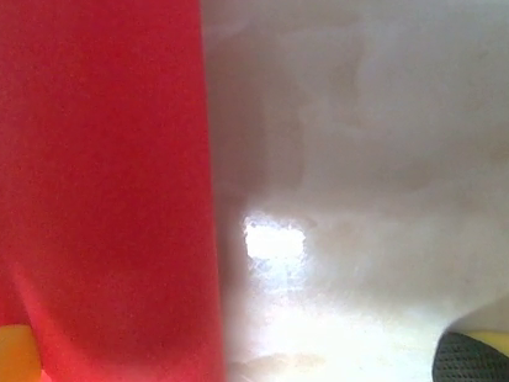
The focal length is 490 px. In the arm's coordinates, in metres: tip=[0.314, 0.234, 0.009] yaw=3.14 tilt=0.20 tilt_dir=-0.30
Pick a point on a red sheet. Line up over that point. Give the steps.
Red sheet: at (26, 111)
Going straight down, the gripper lands at: (253, 338)
Error right in the picture ≈ -0.034 m
Error up in the picture ≈ 0.047 m
Picture right, in the arm's axes = (cos(yaw), sin(yaw)) = (cos(3.14), sin(3.14)) = (-1.000, 0.002)
Picture up, in the arm's axes = (-sin(yaw), cos(yaw)) = (-0.002, -1.000)
Move = error right × picture right + error up × picture up = -0.034 × (-1.000, 0.002) + 0.047 × (-0.002, -1.000) = (0.034, -0.047) m
New position = tip + move = (0.314, 0.234) + (0.034, -0.047) = (0.348, 0.187) m
Distance to move = √(0.034² + (-0.047)²) = 0.058 m
Lined up to begin with (within 0.02 m)? 0.058 ≥ 0.02, so no
